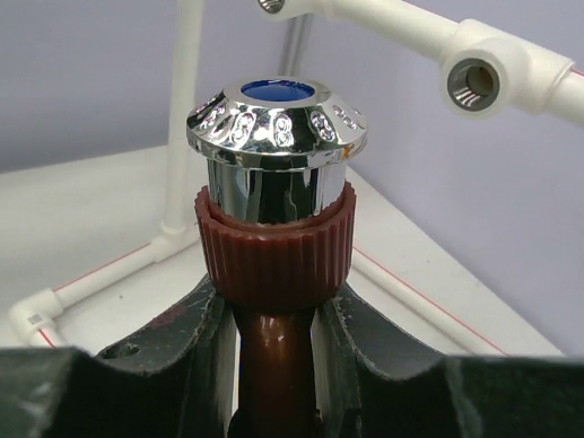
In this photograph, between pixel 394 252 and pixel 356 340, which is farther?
pixel 394 252

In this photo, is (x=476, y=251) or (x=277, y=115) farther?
(x=476, y=251)

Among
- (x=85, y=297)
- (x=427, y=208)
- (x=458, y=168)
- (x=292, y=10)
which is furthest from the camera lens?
(x=427, y=208)

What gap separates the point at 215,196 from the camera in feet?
0.323

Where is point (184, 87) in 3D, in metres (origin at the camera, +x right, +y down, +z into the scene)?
(-0.108, -0.133, 0.442)

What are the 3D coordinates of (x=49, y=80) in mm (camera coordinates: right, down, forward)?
(-381, -217, 681)

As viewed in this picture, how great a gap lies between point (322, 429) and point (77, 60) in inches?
28.83

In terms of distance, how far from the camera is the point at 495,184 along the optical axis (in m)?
0.641

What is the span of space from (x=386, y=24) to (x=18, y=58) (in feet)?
1.959

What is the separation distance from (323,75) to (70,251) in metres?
0.563

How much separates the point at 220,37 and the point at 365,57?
268mm

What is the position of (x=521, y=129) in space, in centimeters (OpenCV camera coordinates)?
(30.8, -12.1, 58.9)

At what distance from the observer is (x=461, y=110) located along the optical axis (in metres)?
0.238

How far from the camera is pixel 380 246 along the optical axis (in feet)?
2.304

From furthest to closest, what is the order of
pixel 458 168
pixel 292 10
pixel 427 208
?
pixel 427 208 → pixel 458 168 → pixel 292 10

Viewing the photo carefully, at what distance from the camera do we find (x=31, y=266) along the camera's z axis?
0.538 metres

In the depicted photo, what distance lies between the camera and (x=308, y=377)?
0.113 meters

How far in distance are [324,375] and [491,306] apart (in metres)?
0.626

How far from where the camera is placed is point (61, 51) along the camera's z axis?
2.176ft

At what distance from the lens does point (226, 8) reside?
2.547 ft

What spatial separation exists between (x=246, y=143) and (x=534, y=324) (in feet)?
2.250

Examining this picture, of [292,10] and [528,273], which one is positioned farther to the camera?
[528,273]

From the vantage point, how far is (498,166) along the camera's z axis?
2.063 ft
